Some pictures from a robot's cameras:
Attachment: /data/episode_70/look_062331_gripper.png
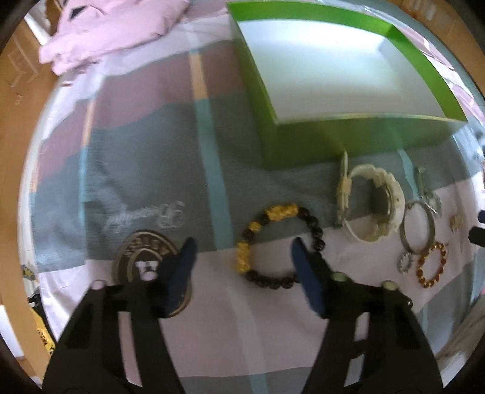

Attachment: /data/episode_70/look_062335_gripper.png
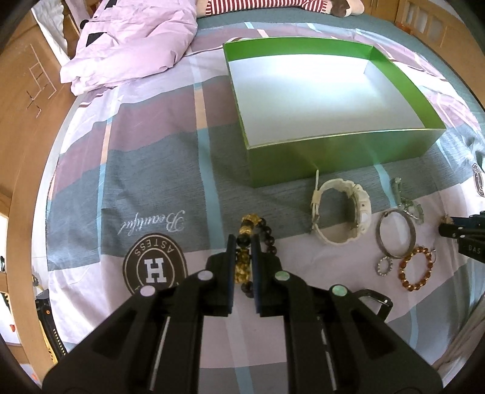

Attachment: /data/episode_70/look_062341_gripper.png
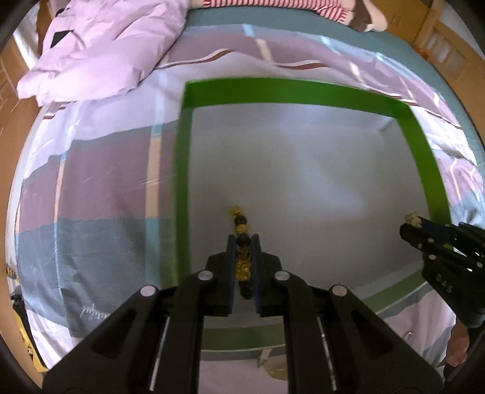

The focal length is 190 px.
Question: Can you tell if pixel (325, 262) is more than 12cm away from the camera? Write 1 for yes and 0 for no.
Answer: 1

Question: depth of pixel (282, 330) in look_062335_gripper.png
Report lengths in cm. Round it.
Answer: 14cm

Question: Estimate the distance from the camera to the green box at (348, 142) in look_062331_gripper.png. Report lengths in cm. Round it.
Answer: 12cm

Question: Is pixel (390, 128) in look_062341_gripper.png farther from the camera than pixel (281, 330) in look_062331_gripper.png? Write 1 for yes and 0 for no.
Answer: 1

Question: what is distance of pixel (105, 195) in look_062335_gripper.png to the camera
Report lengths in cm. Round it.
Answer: 20cm

